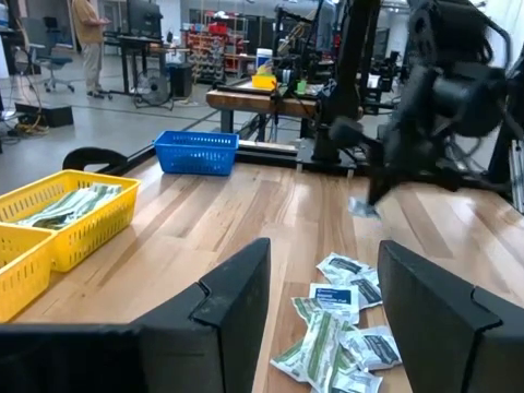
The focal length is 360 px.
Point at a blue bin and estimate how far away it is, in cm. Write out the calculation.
Location: (198, 153)
Edge pixels: (156, 151), (233, 154)
Span in pixels = √((233 − 156)² + (154 − 151)²) = 77 px
True span ≈ 14.1 cm
Depth = focal length × true span ÷ span in pixels = 360 × 14.1 ÷ 77 = 65.9 cm
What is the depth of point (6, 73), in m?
3.598
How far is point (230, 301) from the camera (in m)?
0.066
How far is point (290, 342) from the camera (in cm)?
31.4
